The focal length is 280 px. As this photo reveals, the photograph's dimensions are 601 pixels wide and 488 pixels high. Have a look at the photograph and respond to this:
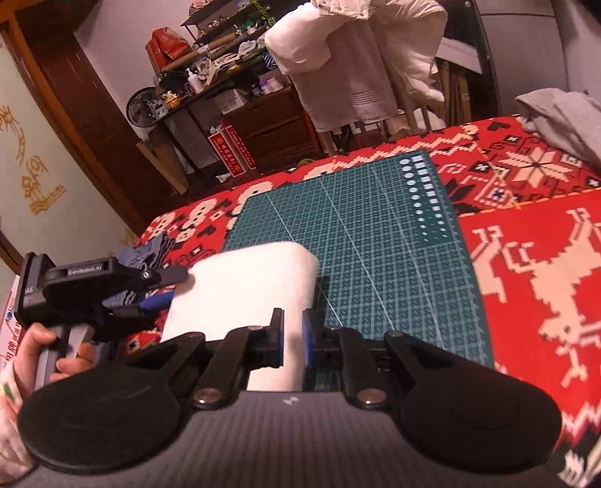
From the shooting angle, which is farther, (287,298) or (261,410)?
(287,298)

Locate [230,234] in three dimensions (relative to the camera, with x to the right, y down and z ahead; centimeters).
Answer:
(-8.9, -1.8, 41.2)

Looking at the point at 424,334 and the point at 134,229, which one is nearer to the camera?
the point at 424,334

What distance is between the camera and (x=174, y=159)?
7.716 feet

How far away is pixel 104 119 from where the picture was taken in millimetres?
1883

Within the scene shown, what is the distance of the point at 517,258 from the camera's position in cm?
17.6

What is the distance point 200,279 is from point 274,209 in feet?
0.602

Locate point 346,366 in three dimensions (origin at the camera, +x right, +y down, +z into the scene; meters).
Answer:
(0.015, 0.031, 0.067)

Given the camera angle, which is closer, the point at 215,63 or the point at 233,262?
the point at 233,262

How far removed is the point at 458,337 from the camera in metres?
0.164

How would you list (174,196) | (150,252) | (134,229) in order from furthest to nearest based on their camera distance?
(174,196) → (134,229) → (150,252)

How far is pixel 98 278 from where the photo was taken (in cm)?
19.8

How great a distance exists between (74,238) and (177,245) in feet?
4.236

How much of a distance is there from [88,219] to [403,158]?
1685 millimetres

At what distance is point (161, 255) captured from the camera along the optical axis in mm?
460

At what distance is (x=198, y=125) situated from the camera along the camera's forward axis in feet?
6.989

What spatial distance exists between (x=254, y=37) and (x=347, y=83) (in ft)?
3.638

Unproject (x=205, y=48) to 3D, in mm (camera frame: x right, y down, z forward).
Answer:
(-568, -1331, 1471)

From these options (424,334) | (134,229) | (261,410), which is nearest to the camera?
(261,410)

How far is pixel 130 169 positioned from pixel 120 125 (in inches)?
18.73

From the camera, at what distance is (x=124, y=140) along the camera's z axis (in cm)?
208.5

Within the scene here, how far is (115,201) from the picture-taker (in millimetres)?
1493

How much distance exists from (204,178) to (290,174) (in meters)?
2.053
